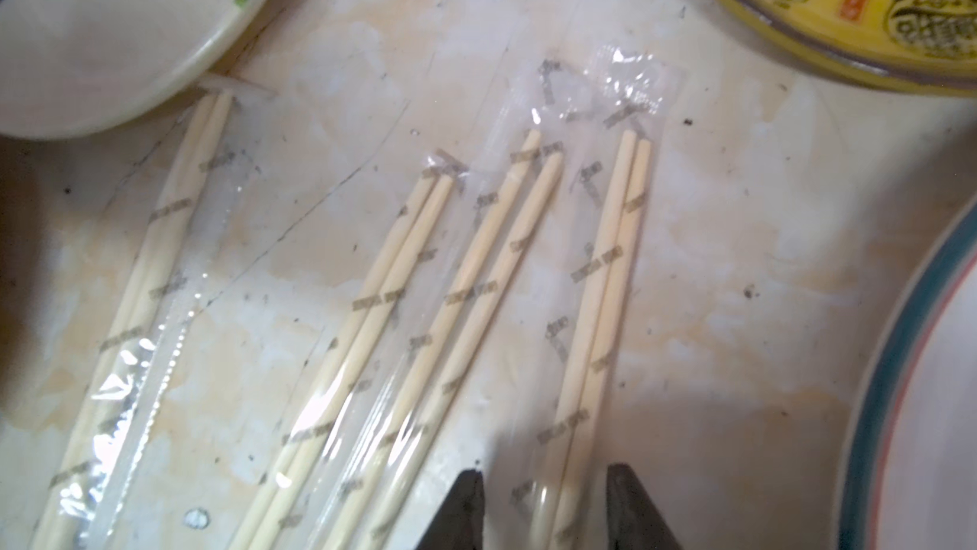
Prompt: After spinning the image a full circle, would the yellow plate seen at <948, 9> lie left or right of centre?
Response: right

Prompt: Rotate the picture 90 degrees anticlockwise: which edge, top or bottom, is the yellow plate seen at <948, 9> now closer to?
Response: top

